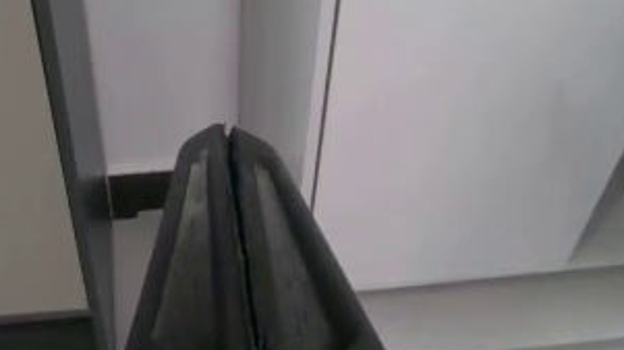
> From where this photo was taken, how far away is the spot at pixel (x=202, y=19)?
The spot at pixel (x=202, y=19) has a depth from the camera of 69.8 centimeters.
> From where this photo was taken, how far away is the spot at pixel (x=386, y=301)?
The spot at pixel (x=386, y=301) has a depth from the camera of 75.0 centimeters.
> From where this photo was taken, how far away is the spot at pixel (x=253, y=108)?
The spot at pixel (x=253, y=108) has a depth from the camera of 68.3 centimeters.
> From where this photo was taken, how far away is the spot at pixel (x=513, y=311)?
The spot at pixel (x=513, y=311) has a depth from the camera of 76.3 centimeters.
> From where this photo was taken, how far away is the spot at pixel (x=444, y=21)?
The spot at pixel (x=444, y=21) has a depth from the camera of 45.8 centimeters.
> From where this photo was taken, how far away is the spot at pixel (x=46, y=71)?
The spot at pixel (x=46, y=71) has a depth from the camera of 40.3 centimeters.
